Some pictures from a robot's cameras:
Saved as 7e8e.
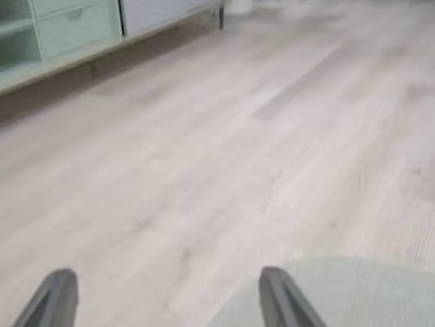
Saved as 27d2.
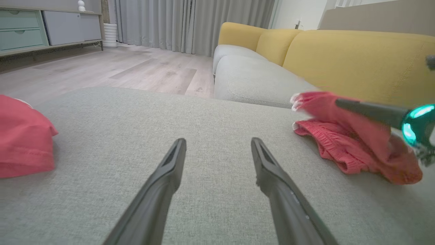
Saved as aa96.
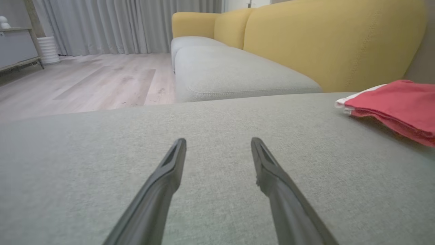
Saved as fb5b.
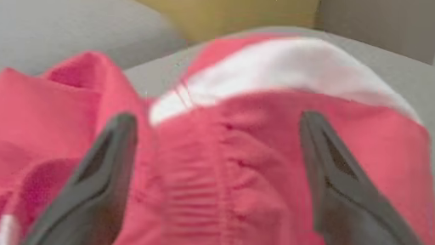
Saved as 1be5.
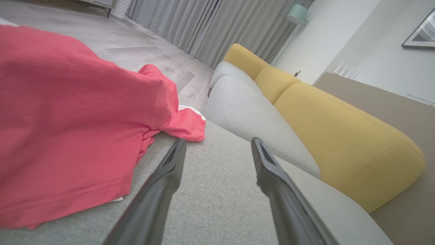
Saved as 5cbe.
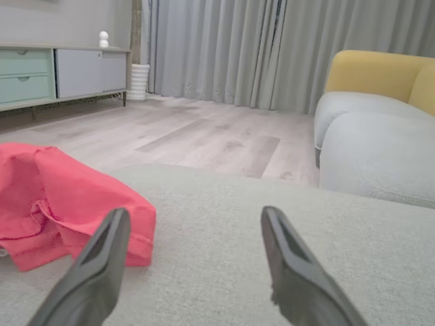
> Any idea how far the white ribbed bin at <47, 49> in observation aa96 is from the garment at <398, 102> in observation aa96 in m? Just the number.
3.43
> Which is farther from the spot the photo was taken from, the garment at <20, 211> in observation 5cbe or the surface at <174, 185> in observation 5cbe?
surface at <174, 185> in observation 5cbe
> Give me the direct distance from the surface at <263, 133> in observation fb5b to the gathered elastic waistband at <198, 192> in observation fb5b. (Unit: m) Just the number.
0.03
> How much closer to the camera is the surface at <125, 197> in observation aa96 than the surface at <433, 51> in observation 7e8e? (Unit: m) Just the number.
2.13
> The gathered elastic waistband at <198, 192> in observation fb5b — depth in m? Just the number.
0.11
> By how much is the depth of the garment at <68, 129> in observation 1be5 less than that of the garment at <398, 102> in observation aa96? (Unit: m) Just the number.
0.10
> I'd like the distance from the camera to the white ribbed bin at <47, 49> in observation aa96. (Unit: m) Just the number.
2.17
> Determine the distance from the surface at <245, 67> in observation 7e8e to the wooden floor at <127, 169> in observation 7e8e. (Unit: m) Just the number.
1.01
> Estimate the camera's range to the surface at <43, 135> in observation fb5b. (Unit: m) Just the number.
0.22
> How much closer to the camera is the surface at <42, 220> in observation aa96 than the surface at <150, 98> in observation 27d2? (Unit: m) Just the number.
0.25
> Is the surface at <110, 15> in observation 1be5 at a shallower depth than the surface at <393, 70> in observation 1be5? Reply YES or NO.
NO
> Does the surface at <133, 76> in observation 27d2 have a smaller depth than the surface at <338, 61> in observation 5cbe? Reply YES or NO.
YES
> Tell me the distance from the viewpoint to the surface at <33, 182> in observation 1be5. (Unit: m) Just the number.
0.13
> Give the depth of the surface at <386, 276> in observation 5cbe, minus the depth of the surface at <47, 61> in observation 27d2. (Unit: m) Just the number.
-1.34
